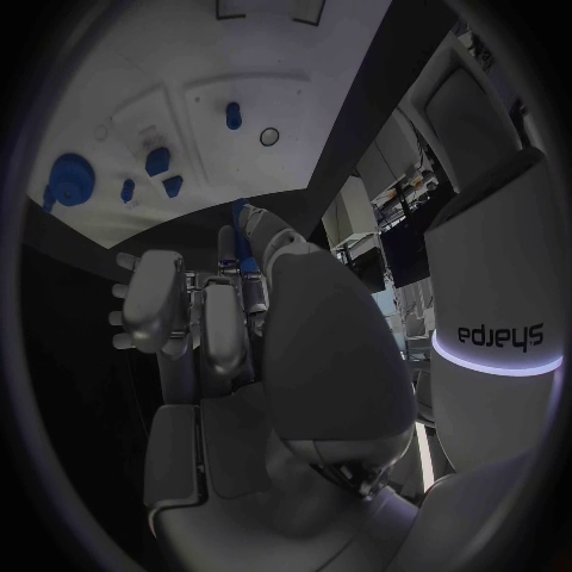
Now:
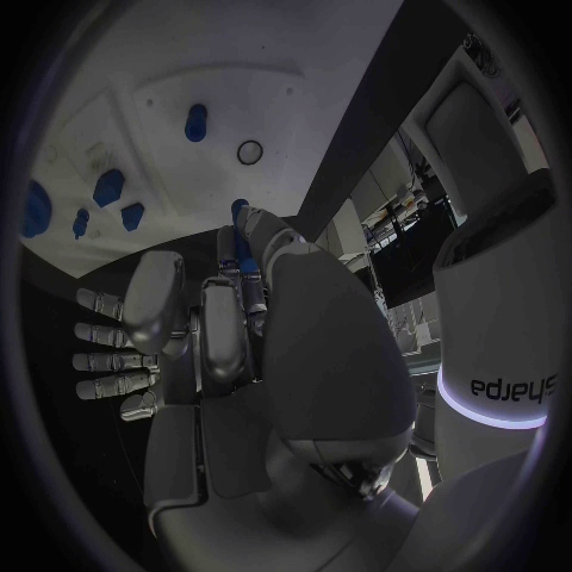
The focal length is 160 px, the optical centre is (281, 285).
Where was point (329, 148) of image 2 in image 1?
[331, 132]
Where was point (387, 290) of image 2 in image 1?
[396, 270]
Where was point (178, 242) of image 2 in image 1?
[209, 210]
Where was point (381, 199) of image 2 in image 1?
[390, 178]
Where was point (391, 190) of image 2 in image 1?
[400, 169]
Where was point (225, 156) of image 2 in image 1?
[251, 140]
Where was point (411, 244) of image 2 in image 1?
[419, 225]
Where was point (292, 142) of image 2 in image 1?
[301, 128]
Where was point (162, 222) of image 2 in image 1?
[195, 192]
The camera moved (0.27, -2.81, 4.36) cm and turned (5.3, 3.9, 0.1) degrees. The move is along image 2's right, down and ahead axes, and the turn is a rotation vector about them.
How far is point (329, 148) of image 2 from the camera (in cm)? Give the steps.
Match in image 1: (331, 132)
Lens distortion: too large to triangulate
Depth by eye ≈ 14.0 cm
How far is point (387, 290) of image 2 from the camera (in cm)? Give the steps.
Match in image 1: (396, 270)
Lens distortion: too large to triangulate
Depth by eye ≈ 94.6 cm
